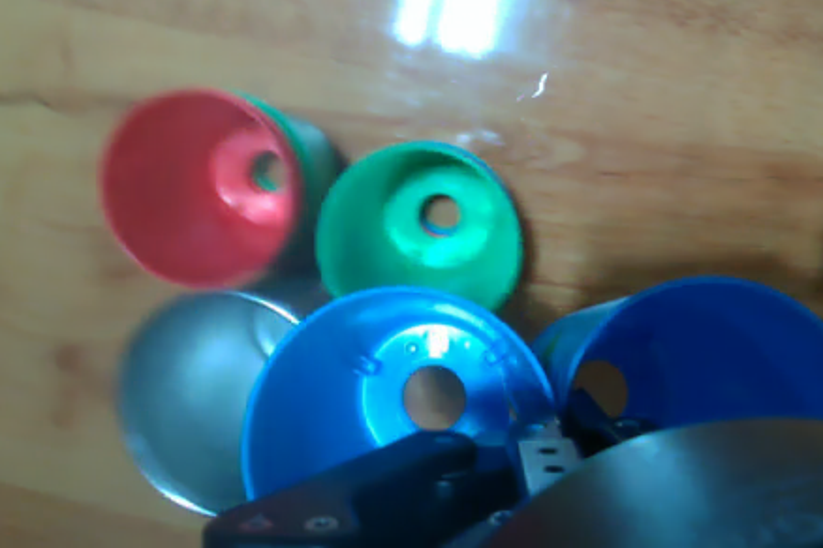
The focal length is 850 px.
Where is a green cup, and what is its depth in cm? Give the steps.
Position in the image: (419, 228)
Endpoints: (322, 213), (518, 230)
Span in pixels = √((518 − 322)² + (230 − 213)²) = 197 px
True span ≈ 9.0 cm
Distance = focal length × true span / span in pixels = 850 × 9.0 / 197 = 38.8 cm
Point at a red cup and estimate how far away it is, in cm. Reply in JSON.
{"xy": [201, 169], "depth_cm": 40.7}
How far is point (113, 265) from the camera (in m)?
0.469
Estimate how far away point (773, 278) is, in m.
0.426
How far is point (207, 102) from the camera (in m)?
0.343
